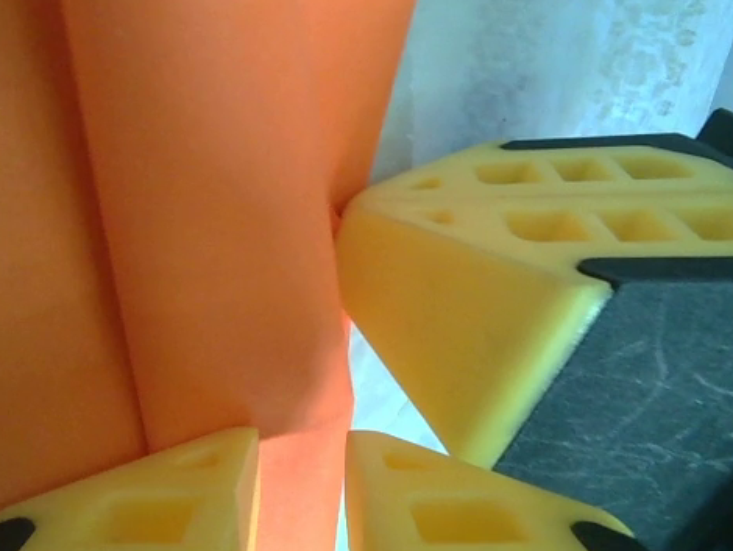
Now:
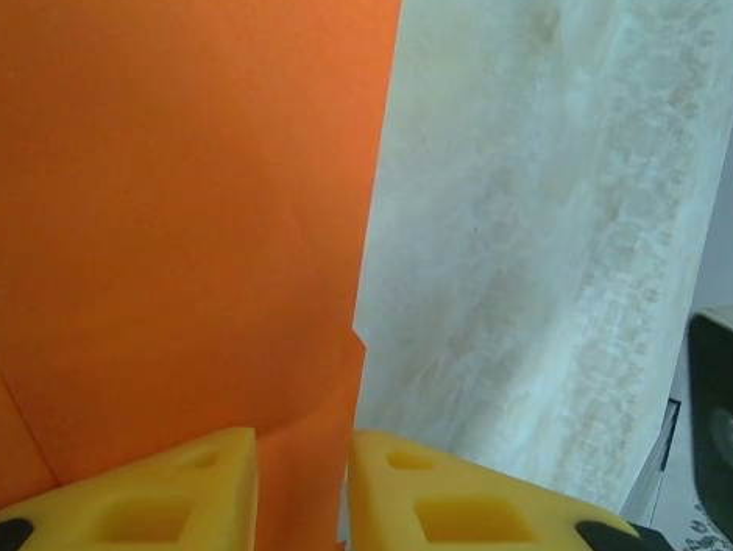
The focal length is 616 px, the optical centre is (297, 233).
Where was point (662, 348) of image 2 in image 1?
hidden
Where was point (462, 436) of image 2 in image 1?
hidden
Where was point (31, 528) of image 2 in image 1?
on the gripper
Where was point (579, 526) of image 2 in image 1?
on the gripper
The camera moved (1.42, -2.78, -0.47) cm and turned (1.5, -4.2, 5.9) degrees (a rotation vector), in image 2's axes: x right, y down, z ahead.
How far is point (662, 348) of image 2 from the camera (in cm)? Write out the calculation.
Match in image 1: hidden, so can't triangulate
Depth by eye ~ 43.3 cm
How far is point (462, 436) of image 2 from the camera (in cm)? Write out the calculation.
Match in image 1: hidden, so can't triangulate
Depth by eye ~ 17.2 cm
